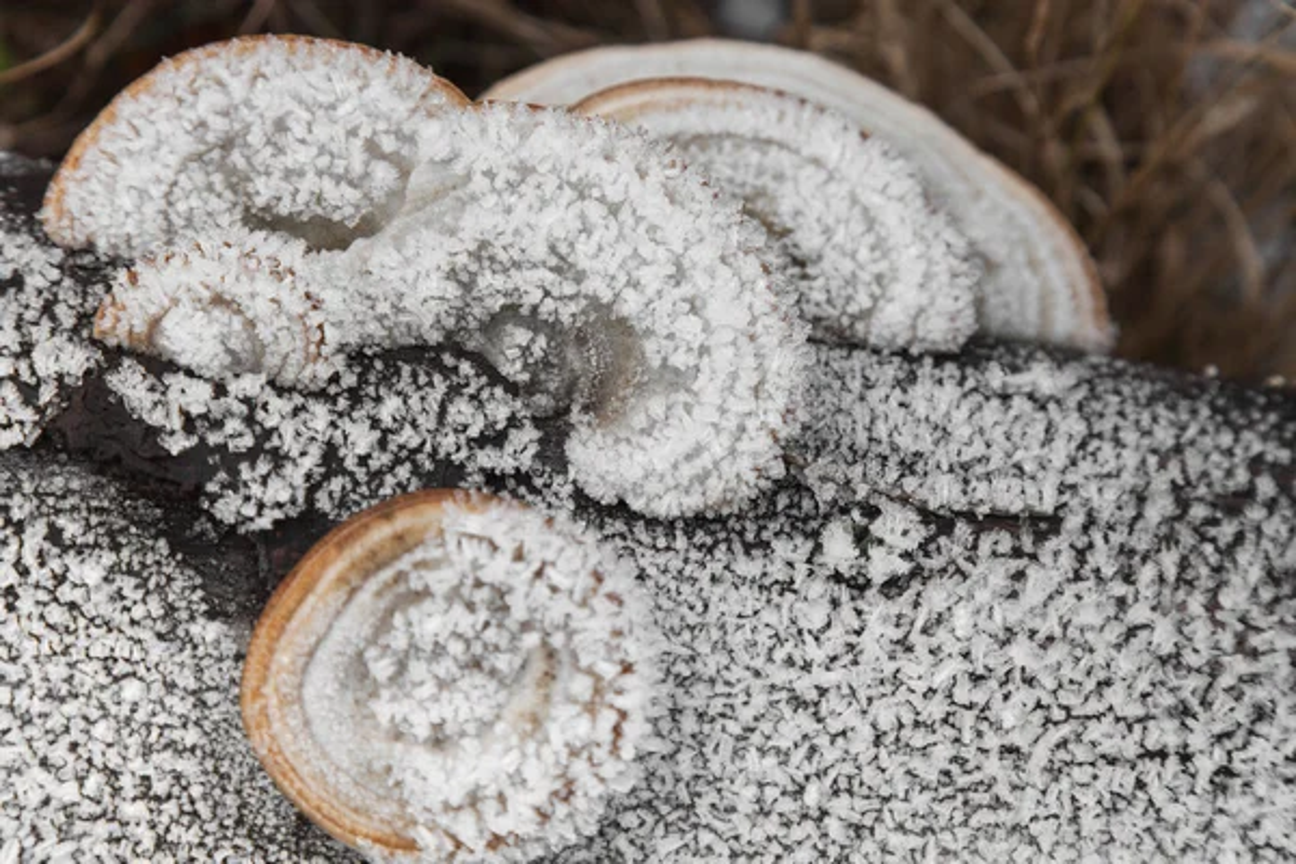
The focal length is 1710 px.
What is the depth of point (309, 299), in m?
0.166
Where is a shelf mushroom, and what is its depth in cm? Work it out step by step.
Position in the image: (525, 301)
Opposite edges: (143, 262), (798, 340)
Size in pixels = √((798 − 143)² + (340 − 262)²) = 660 px
True size ≈ 6.5 cm
Distance = focal length × true size ÷ size in pixels = 1710 × 6.5 ÷ 660 = 16.8 cm
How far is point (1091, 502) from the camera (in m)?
0.185
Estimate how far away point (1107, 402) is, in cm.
19.3
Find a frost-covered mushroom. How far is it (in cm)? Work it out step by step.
Position in the image: (942, 160)
Opposite edges: (562, 57), (1102, 294)
Size in pixels = √((1102 − 562)² + (294 − 57)²) = 590 px
True size ≈ 7.0 cm
Distance = focal length × true size ÷ size in pixels = 1710 × 7.0 ÷ 590 = 20.3 cm
